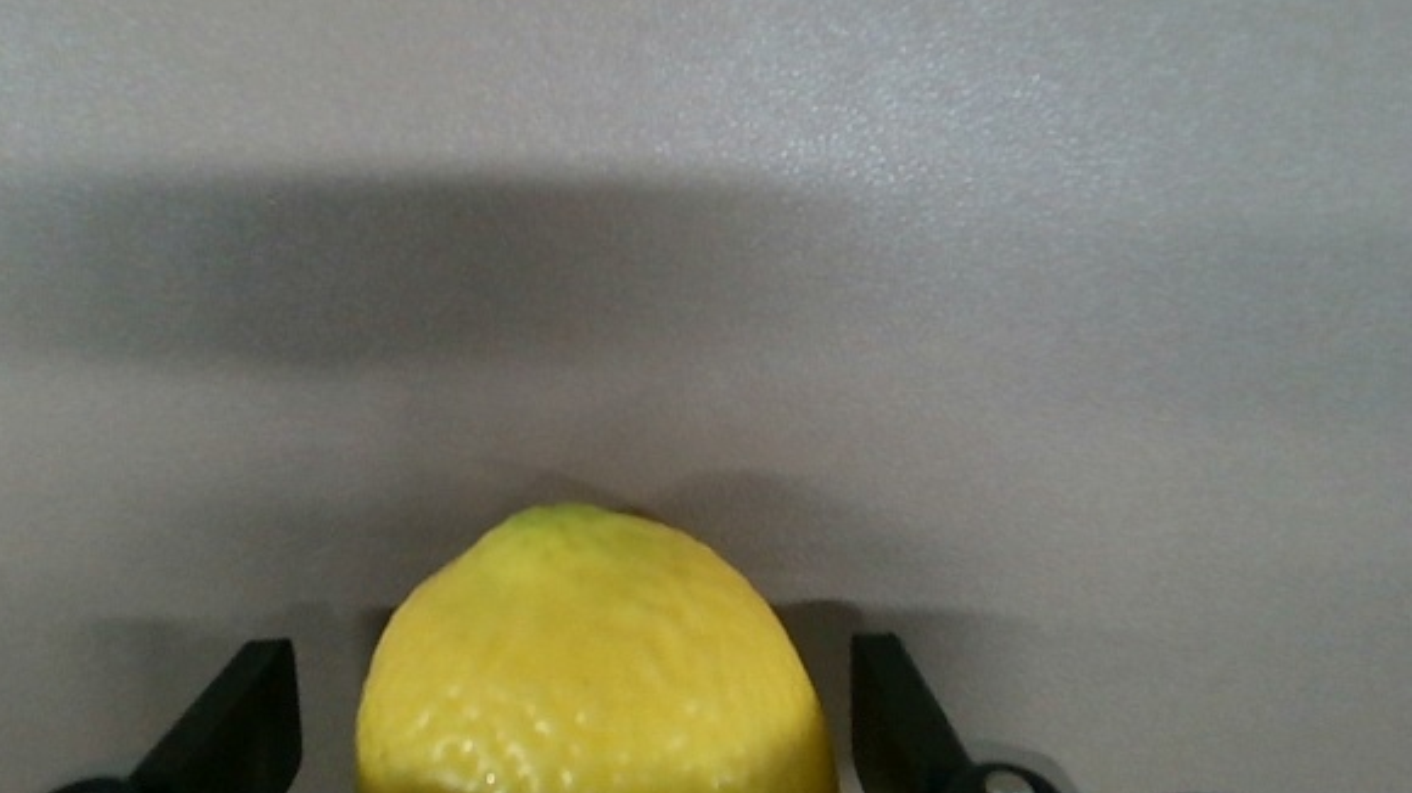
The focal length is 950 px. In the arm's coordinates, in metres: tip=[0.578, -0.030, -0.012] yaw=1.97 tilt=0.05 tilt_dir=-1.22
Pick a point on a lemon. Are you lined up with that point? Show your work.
Lemon: at (597, 718)
Spot straight below the gripper: (577, 650)
Error right in the image ≈ 0.009 m
Error up in the image ≈ 0.019 m, ignoring height (the point only appears below the landing spot because of the viewpoint)
Image right, in the arm's axes = (cos(yaw), sin(yaw)) = (cos(1.97), sin(1.97)) = (-0.389, 0.921)
Image up, in the arm's axes = (-sin(yaw), cos(yaw)) = (-0.921, -0.389)
Move = error right × image right + error up × image up = 0.009 × (-0.389, 0.921) + 0.019 × (-0.921, -0.389) = (-0.021, 0.001) m
New position = tip + move = (0.578, -0.030) + (-0.021, 0.001) = (0.557, -0.029) m
Distance to move = √((-0.021)² + 0.001²) = 0.021 m
Lined up (within 0.02 m)? 0.021 ≥ 0.02, so no
